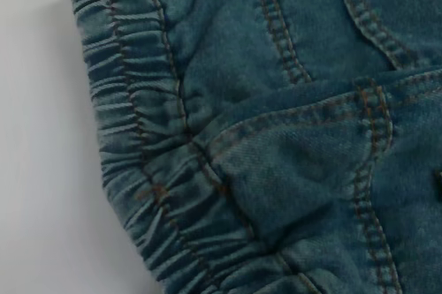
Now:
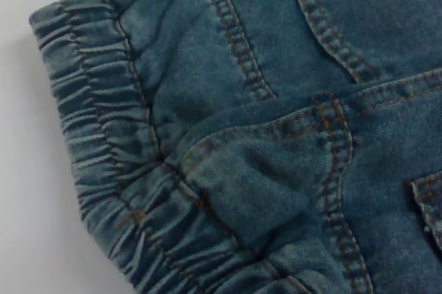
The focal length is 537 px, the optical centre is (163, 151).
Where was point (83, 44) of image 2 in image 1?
[118, 11]
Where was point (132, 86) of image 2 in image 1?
[163, 57]
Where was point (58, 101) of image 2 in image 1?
[89, 67]
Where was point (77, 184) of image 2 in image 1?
[101, 150]
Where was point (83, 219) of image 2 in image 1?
[104, 186]
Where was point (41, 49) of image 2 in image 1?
[75, 12]
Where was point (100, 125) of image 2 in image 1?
[128, 94]
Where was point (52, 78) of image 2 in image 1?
[85, 43]
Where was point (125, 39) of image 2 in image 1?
[160, 8]
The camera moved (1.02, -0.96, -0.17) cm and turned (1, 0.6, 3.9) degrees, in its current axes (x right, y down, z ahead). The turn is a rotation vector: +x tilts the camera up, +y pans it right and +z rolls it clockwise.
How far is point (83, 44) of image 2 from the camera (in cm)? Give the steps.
Match in image 1: (118, 11)
Lens distortion: small
Without the rotation = (118, 11) rotated by (-1, -0.6, -3.9) degrees = (103, 24)
Shift in x = 103 - 83 = 20 px
Pixels from centre = 103 - 163 = -60 px
Depth = (focal length * move right - pixels from centre * move ahead) / shift = (537 * 1.02 - (-60) * (-0.17)) / 20 = (547.74 - 10.2) / 20 = 537.54 / 20 = 26.9 cm
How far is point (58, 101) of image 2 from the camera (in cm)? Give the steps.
Match in image 1: (89, 67)
Lens distortion: small
Without the rotation = (89, 67) rotated by (-1, -0.6, -3.9) degrees = (78, 82)
Shift in x = 78 - 58 = 20 px
Pixels from centre = 78 - 163 = -85 px
Depth = (focal length * move right - pixels from centre * move ahead) / shift = (537 * 1.02 - (-85) * (-0.17)) / 20 = (547.74 - 14.45) / 20 = 533.29 / 20 = 26.7 cm
